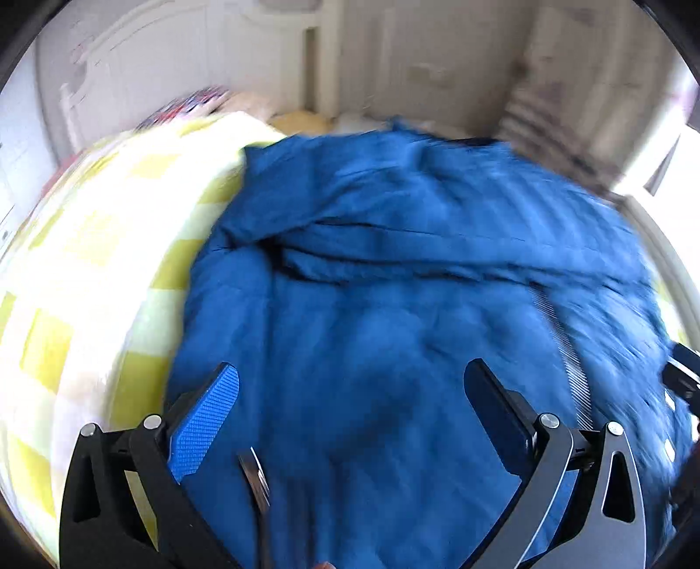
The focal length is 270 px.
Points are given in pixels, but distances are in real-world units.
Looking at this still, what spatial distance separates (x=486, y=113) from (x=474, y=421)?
1.204 m

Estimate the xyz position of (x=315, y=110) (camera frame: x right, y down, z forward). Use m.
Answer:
(-0.138, -0.684, 0.864)

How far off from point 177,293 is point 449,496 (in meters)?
0.227

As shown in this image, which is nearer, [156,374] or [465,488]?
[465,488]

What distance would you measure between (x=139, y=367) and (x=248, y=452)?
108 millimetres

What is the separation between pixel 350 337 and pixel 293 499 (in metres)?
0.096

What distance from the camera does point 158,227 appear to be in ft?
0.595

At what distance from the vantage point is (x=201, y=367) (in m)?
0.129

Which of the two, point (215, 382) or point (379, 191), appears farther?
point (379, 191)

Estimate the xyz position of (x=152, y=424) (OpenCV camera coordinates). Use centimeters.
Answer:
(-6.4, 4.3, 6.1)

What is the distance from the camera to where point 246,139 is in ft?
1.028

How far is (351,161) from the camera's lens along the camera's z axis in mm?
202

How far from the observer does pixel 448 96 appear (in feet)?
2.697

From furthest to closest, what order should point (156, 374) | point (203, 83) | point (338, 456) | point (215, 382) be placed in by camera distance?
point (203, 83) → point (156, 374) → point (338, 456) → point (215, 382)

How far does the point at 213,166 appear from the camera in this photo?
0.832 ft

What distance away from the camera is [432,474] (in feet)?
0.353

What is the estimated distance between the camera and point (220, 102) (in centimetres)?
65.1

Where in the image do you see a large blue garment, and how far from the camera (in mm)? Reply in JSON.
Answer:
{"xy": [393, 280], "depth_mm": 179}
